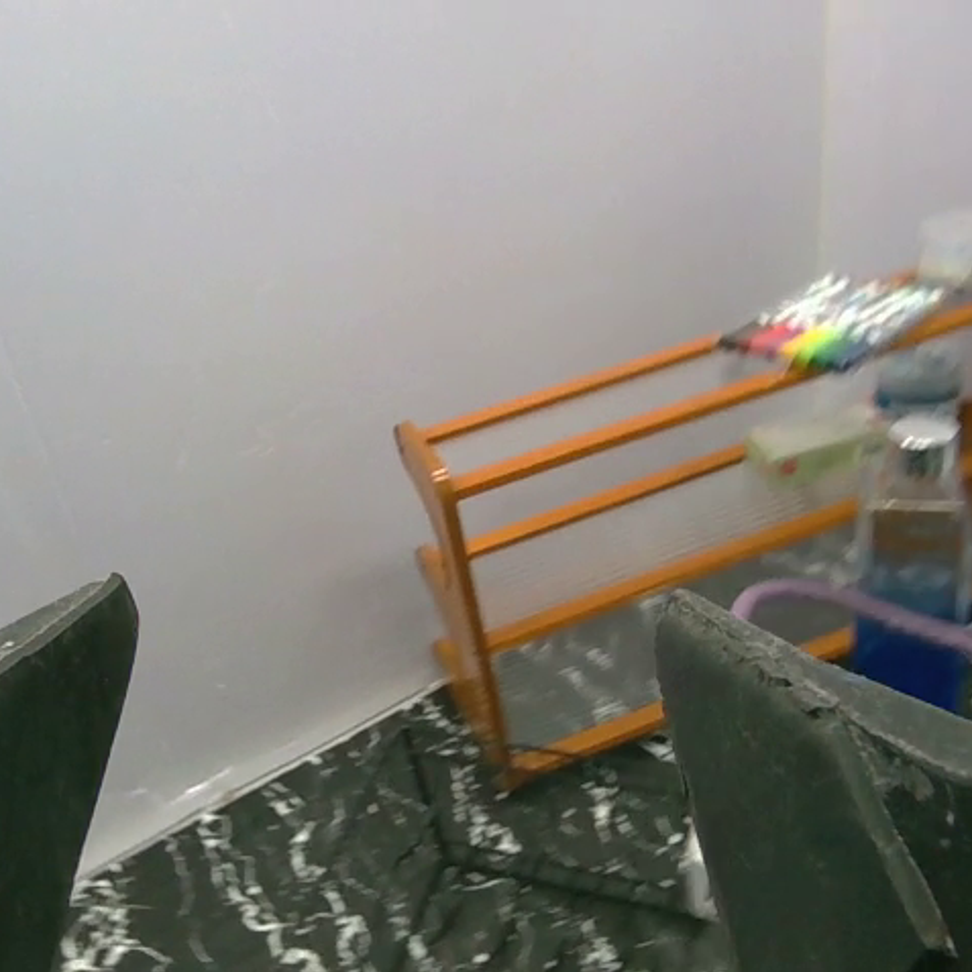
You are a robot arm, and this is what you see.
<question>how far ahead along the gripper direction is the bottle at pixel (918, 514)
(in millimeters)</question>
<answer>223mm</answer>
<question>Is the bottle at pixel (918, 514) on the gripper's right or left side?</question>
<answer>Right</answer>
